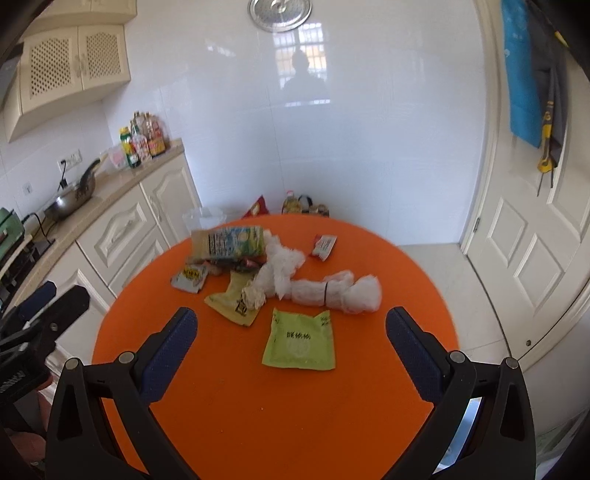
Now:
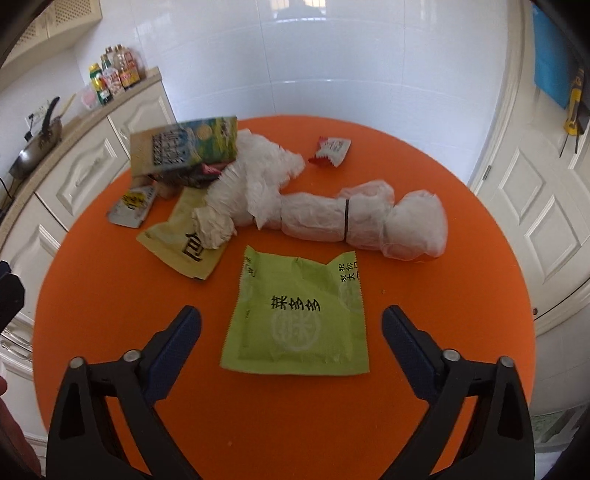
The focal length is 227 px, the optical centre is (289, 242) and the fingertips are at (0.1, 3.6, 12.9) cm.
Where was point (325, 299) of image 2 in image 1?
[313, 334]
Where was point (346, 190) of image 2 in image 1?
[327, 277]
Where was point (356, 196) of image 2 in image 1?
[331, 281]
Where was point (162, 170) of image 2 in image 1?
[216, 258]
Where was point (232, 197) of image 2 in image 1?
[264, 282]
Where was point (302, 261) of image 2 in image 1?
[302, 315]
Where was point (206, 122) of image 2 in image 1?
[244, 230]
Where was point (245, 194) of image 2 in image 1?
[273, 282]
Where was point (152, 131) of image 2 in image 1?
[208, 232]
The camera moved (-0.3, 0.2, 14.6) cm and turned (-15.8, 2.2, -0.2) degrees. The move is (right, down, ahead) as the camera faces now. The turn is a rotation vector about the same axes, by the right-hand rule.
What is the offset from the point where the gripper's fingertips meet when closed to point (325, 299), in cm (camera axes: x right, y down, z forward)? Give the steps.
In image 1: (313, 334)
Lens distortion: too large to triangulate
Depth: about 12.8 cm
Right of the camera = (x - centre x) * depth / focal length = (325 - 289) * 12.8 / 227 = 2.0 cm
Down from the camera = (y - centre y) * depth / focal length = (299 - 242) * 12.8 / 227 = 3.2 cm
From the fingertips = (right, down, depth) - fingertips = (2.0, 3.2, 12.8) - (0.1, 3.6, 12.9) = (1.9, -0.4, -0.1) cm
Is that point where the fingertips would close? yes
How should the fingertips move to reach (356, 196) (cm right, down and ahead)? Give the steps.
In image 1: (331, 281)
Lens distortion: small
Without the rotation = (331, 281) rotated by (15.8, -2.2, 0.2) degrees = (322, 218)
Disparity in x = 322 - 356 = -34 px
Pixels from centre = 322 - 289 = 33 px
Depth = (focal length * move right - pixels from centre * move ahead) / disparity = (227 * (-0.3) - 33 * 14.6) / (-34) = (-68.1 - 481.8) / (-34) = -549.9 / (-34) = 16.2 cm
Right of the camera: about 5.0 cm
Down from the camera: about -3.4 cm
From the fingertips = (right, down, depth) - fingertips = (5.0, -3.4, 16.2) - (0.1, 3.6, 12.9) = (4.9, -7.0, 3.3) cm
Is that point where the fingertips would close? no
